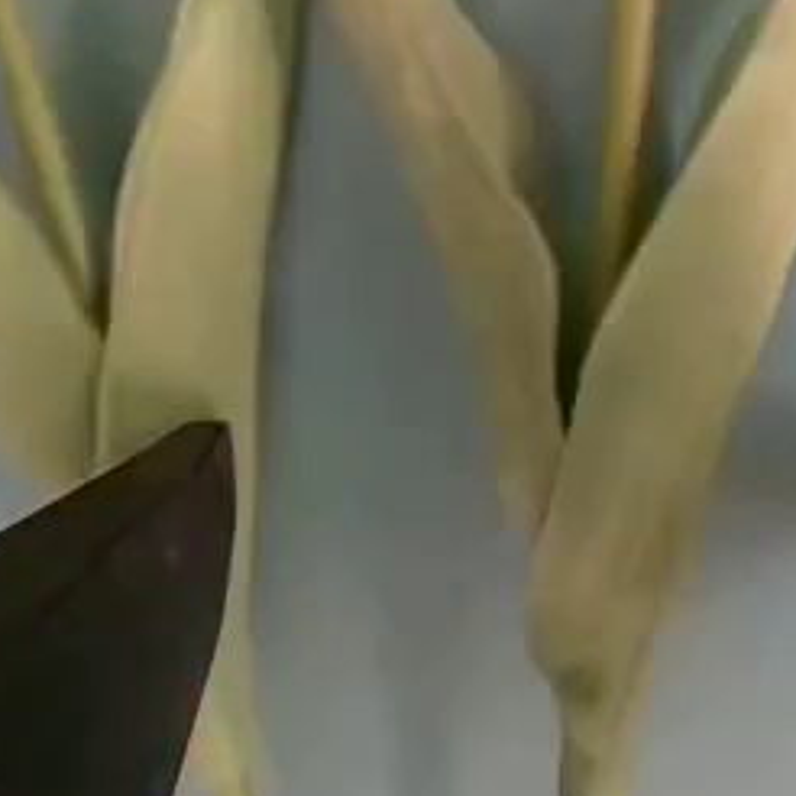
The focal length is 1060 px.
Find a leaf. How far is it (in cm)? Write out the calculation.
Location: (694, 302)
Edges: (628, 273), (772, 321)
Size in the image = √((772 − 628)² + (321 − 273)²) = 152 px
True size ≈ 1.5 cm
Distance = focal length × true size / size in the image = 1060 × 1.5 / 152 = 10.5 cm
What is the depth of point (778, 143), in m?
0.097
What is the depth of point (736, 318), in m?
0.102
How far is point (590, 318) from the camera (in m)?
0.110
